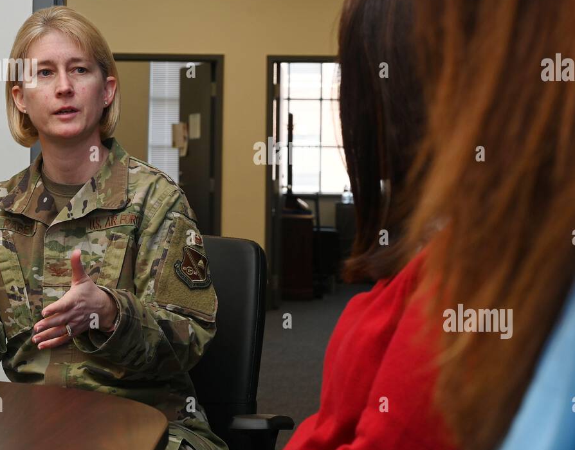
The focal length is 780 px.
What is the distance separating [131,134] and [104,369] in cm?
639

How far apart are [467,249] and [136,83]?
708 centimetres

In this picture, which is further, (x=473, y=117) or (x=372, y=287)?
(x=372, y=287)

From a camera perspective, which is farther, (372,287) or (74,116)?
(74,116)

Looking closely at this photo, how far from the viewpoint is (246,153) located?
20.8 ft

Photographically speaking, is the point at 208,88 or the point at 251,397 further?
the point at 208,88

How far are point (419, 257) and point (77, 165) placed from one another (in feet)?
3.26

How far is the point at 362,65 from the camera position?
700 millimetres

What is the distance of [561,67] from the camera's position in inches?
13.4

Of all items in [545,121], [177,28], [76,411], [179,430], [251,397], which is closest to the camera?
[545,121]

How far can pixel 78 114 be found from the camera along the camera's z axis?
144 cm

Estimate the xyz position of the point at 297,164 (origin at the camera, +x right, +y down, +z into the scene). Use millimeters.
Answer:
(113, -682, 8844)

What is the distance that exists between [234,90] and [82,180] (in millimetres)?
5022

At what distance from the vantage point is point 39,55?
1457 mm

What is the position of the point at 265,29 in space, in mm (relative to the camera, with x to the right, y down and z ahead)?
(-177, -1605, 6371)

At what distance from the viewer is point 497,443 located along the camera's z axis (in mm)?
354

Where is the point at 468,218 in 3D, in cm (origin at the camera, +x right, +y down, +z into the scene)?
(8, 0, 34)

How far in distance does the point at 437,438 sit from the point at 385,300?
5.3 inches

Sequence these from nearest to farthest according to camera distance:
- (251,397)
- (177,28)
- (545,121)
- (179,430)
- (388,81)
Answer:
(545,121) < (388,81) < (179,430) < (251,397) < (177,28)

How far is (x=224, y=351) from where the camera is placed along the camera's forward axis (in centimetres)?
153

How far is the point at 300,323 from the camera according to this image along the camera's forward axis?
635 centimetres

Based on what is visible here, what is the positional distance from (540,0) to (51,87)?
1247 millimetres

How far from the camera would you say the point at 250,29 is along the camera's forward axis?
638 centimetres
